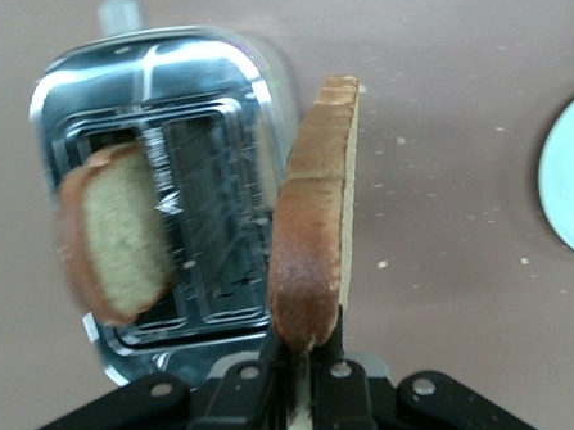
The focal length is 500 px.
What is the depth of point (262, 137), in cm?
31.4
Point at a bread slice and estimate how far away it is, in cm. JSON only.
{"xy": [118, 263], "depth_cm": 29.9}
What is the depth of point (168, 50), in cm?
30.0
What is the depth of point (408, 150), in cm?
50.1
